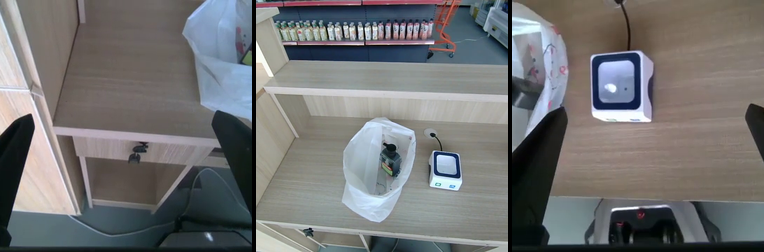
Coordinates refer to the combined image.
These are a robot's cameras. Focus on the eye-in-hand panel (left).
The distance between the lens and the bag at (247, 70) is 15.4 inches.
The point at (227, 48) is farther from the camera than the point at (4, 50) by 10.9 inches.
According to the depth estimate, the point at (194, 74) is 20.1 inches from the camera.
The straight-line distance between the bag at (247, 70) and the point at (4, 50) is 13.9 inches.
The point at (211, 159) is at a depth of 20.5 inches.
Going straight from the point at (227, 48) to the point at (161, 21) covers 7.1 inches.
